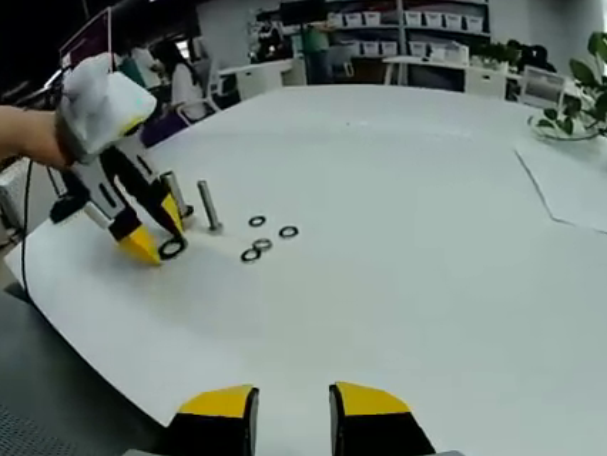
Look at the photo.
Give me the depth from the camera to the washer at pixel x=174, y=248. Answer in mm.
about 301 mm

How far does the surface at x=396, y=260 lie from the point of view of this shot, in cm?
about 24.9 cm

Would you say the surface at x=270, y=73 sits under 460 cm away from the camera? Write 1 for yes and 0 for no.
1

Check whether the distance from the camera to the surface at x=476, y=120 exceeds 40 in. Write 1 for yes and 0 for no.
0

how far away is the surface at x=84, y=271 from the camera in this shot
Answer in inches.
about 11.4 in

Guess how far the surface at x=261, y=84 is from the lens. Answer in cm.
about 338.2 cm

